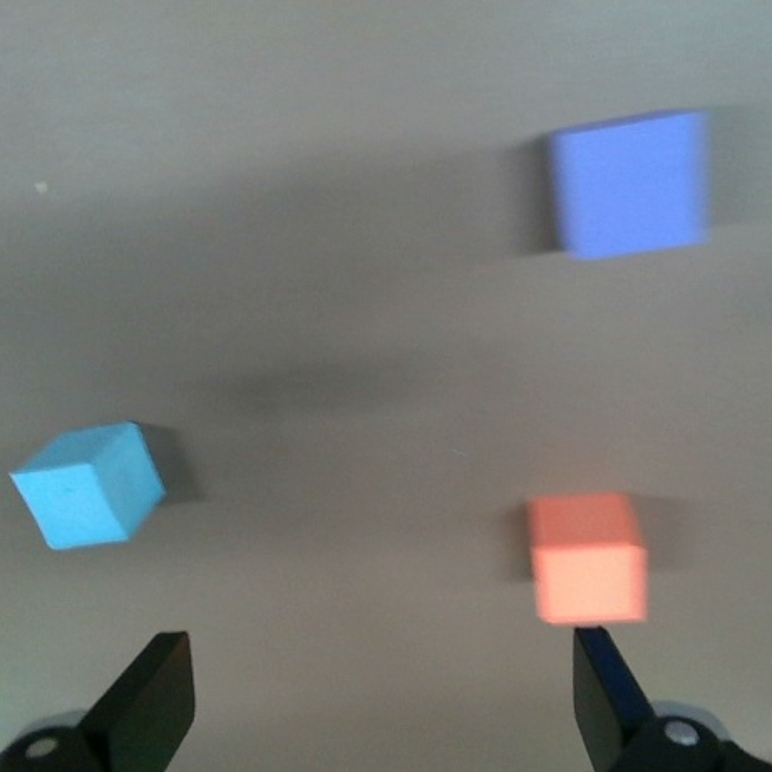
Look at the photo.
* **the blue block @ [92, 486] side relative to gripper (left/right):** left
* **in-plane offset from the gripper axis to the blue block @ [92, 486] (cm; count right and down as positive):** -20.3, 2.3
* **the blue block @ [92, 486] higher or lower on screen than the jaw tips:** higher
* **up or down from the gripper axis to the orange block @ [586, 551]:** down
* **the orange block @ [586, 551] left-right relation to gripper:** right
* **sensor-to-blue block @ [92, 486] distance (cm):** 41.8
